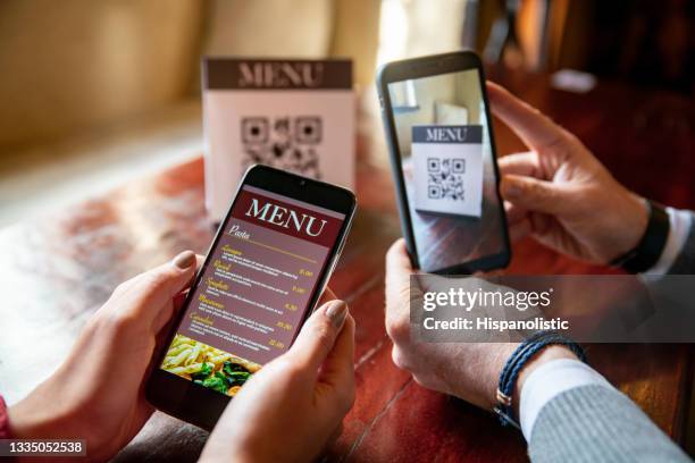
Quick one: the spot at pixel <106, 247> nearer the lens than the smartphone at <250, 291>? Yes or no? No
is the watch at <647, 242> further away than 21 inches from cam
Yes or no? Yes
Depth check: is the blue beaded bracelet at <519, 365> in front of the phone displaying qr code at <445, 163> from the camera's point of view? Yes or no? Yes
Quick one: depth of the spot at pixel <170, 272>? I'd estimate 60.2 centimetres.
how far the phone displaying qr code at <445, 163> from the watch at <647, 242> Estimated: 19.0 centimetres.
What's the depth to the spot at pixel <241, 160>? That's 83.3 centimetres.
